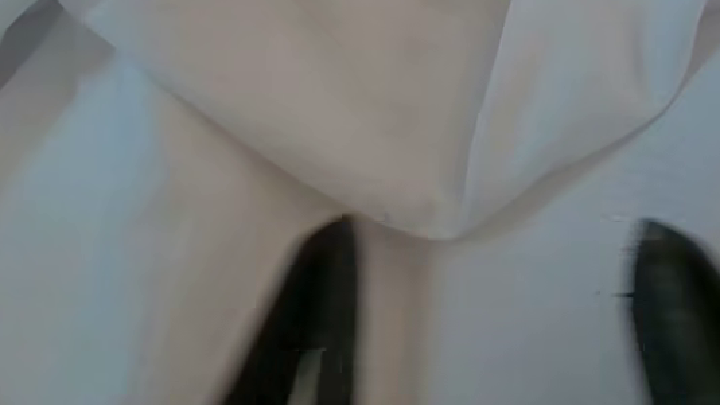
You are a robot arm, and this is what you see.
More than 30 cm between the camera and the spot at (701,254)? No
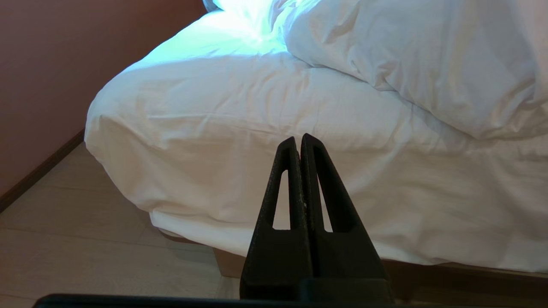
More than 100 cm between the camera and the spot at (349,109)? No
